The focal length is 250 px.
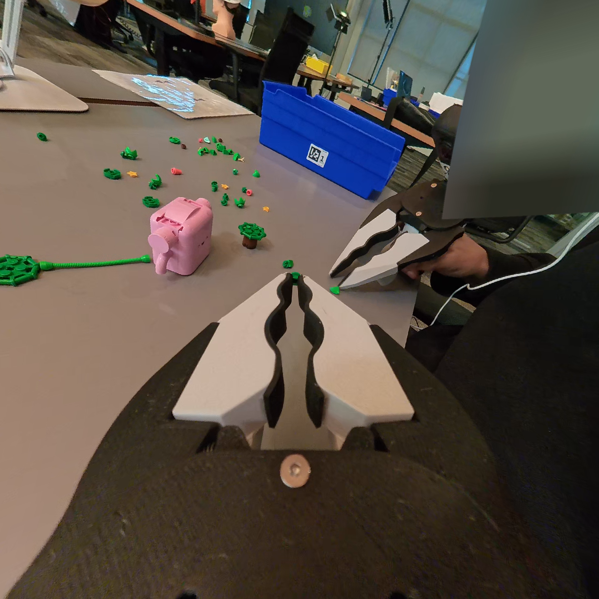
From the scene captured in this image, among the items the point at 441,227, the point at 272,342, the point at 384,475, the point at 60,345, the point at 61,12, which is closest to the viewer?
the point at 384,475

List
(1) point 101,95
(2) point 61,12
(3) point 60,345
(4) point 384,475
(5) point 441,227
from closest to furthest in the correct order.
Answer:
(4) point 384,475, (3) point 60,345, (5) point 441,227, (1) point 101,95, (2) point 61,12

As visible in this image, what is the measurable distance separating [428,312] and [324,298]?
1.219 feet

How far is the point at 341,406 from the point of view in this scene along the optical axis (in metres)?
0.068

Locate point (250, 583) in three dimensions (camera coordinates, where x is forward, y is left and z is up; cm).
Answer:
(3.8, 0.7, -4.2)

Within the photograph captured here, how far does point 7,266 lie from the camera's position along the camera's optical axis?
0.172 meters

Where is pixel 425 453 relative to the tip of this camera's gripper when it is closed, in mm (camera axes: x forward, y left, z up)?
(-96, -29, -49)

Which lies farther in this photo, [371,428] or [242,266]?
[242,266]

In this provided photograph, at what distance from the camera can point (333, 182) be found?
52.8 centimetres

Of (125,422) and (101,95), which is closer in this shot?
(125,422)

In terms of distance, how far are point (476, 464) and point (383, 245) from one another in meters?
0.288

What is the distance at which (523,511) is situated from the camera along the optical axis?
138mm

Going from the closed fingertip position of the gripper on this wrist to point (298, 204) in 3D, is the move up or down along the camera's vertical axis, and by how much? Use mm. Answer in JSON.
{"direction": "up", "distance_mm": 137}

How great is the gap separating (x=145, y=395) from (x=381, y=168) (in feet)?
1.732

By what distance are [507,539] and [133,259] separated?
25.6cm

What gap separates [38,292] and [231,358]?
0.597ft

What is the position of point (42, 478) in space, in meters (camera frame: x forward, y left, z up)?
(0.115, 0.117, -0.082)

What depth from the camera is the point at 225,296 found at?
0.225 metres

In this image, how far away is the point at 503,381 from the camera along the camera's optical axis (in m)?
0.188

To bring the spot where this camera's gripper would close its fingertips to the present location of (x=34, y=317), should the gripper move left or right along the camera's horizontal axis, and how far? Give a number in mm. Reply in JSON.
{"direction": "left", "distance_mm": 168}

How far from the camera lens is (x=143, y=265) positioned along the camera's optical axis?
0.217 meters

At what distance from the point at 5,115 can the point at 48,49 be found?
3858 millimetres

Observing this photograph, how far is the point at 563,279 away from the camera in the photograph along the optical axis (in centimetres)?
21.0

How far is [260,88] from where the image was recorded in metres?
1.861

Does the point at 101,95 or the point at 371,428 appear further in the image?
the point at 101,95

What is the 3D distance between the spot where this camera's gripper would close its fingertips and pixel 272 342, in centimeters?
7.1

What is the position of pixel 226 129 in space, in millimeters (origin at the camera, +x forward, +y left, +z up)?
(529, 155, 358)
